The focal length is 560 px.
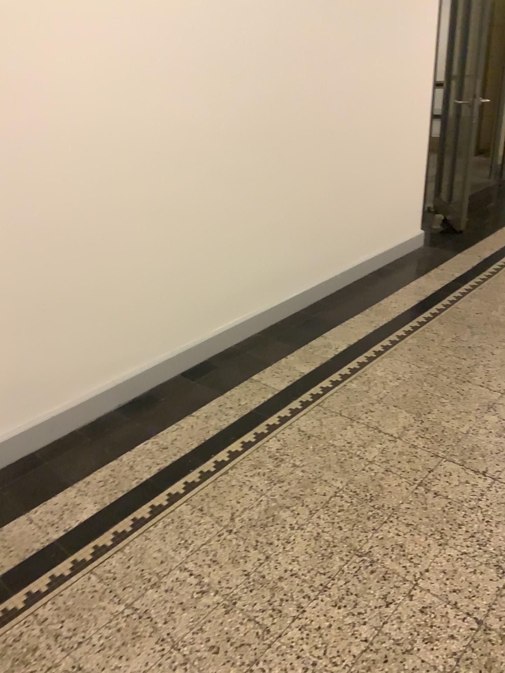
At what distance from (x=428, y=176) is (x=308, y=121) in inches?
66.2

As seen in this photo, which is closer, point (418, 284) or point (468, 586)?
point (468, 586)

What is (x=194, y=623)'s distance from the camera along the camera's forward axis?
159 centimetres

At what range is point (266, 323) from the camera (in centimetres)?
335

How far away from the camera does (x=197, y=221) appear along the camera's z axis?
277cm

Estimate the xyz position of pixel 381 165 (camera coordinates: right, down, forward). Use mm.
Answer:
(892, -1123, 3859)

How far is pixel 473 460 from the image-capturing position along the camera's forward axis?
215 cm

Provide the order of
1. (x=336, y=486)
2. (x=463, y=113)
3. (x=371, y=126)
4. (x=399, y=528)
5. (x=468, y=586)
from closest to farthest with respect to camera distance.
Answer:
(x=468, y=586) → (x=399, y=528) → (x=336, y=486) → (x=371, y=126) → (x=463, y=113)

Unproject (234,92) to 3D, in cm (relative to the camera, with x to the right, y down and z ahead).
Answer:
(-8, -114, 271)

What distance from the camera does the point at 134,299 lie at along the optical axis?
2.61 metres

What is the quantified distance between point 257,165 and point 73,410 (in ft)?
5.10

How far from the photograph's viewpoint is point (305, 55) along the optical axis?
118 inches

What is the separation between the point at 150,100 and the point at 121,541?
5.73ft

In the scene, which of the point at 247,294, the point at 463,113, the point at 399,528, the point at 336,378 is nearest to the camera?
the point at 399,528

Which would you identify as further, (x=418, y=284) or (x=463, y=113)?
(x=463, y=113)

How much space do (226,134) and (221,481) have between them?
1.65 metres

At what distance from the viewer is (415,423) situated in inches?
94.8

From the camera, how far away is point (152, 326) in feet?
8.96

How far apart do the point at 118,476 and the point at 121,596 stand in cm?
57

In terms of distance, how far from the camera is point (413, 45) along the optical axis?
3.74 metres

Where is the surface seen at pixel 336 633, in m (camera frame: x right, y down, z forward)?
(0.24, 0.84, 1.55)

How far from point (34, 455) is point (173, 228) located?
3.87ft

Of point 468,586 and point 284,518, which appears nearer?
point 468,586
